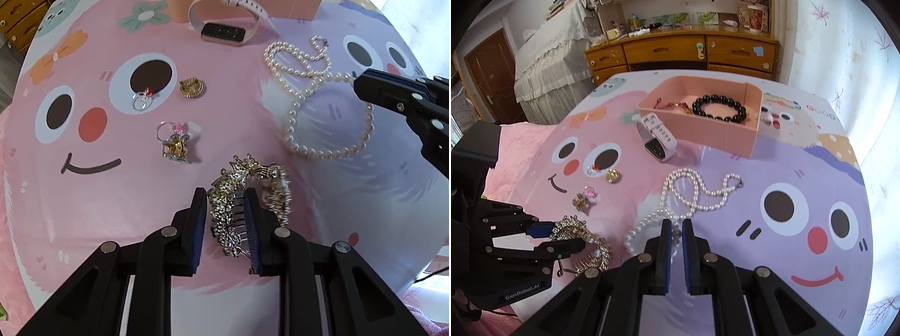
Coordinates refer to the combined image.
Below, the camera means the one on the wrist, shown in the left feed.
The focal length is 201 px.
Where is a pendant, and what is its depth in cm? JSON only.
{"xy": [191, 87], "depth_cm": 16.2}
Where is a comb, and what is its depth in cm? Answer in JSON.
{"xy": [226, 204], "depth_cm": 11.6}
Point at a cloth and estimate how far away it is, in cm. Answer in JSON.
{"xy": [60, 216], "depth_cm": 13.1}
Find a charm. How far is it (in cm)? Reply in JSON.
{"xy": [175, 143], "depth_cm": 13.8}
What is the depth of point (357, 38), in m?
0.20
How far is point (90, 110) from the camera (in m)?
0.16
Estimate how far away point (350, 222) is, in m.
0.14
